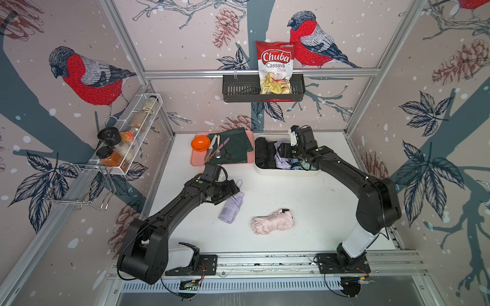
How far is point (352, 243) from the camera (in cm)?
60.7
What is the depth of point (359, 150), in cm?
117.2
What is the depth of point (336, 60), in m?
0.94
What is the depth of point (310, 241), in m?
0.82
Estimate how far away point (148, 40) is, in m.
0.84
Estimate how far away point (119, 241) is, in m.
0.79
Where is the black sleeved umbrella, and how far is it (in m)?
(260, 143), 1.040 m
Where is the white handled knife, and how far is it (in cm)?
(210, 149), 113.4 cm
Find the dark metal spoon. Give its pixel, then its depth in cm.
(227, 154), 109.4 cm
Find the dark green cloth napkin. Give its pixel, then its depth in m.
(230, 147), 1.147 m
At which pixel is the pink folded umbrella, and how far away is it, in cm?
(283, 219), 81.4 cm
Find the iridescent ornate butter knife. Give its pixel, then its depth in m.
(210, 157), 1.100 m
